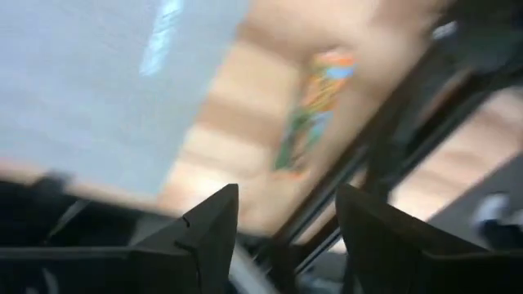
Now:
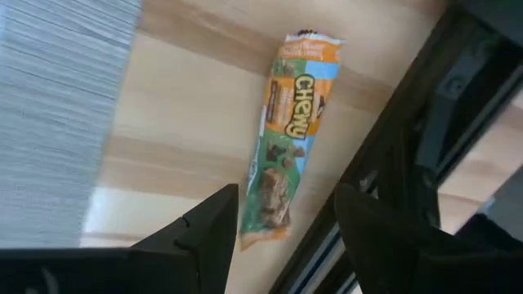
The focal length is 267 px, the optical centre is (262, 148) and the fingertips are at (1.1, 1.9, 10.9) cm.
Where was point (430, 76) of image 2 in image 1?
[412, 84]
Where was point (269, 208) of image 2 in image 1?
[293, 157]
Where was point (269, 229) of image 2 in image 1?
[292, 170]
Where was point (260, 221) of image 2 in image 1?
[288, 163]
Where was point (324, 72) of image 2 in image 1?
[335, 75]
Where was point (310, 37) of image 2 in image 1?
[331, 53]
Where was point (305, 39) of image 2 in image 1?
[328, 54]
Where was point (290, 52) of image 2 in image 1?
[318, 61]
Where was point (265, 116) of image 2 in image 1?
[298, 95]
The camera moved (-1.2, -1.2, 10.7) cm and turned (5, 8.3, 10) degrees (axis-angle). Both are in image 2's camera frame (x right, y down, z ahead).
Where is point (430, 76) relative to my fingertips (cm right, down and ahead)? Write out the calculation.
Same point in image 1: (412, 84)
Lens distortion: small
Without the rotation = (412, 84) rotated by (-5, -8.3, -10) degrees = (352, 92)
Parallax in x = 352 − 430 = -78 px
Pixels from centre = 352 − 262 = 90 px
Depth = (focal length × move right − pixels from centre × move ahead) / parallax = (267 × (-1.2) − 90 × 10.7) / (-78) = (-320.4 − 963) / (-78) = -1283.4 / (-78) = 16.5 cm
Right of the camera ≈ 10.6 cm
Down from the camera ≈ -4.5 cm
Offset = (right, down, depth) − fingertips = (10.6, -4.5, 16.5) − (1.1, 1.9, 10.9) = (9.5, -6.4, 5.6) cm
Is that point where the fingertips would close? no
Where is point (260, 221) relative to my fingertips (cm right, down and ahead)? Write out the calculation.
Same point in image 1: (288, 163)
Lens distortion: small
Without the rotation = (288, 163) rotated by (-5, -8.3, -10) degrees = (254, 185)
Parallax in y = 185 − 221 = -36 px
Pixels from centre = 185 − 148 = 37 px
Depth = (focal length × move down − pixels from centre × move ahead) / parallax = (267 × (-1.2) − 37 × 10.7) / (-36) = (-320.4 − 395.9) / (-36) = -716.3 / (-36) = 19.9 cm
Right of the camera = (x − centre x) × depth / focal length = (260 − 262) × 19.9 / 267 = -0.1 cm
Down from the camera = (y − centre y) × depth / focal length = (221 − 148) × 19.9 / 267 = 5.4 cm
Offset = (right, down, depth) − fingertips = (-0.1, 5.4, 19.9) − (1.1, 1.9, 10.9) = (-1.2, 3.5, 9.0) cm
Is that point where the fingertips would close? no
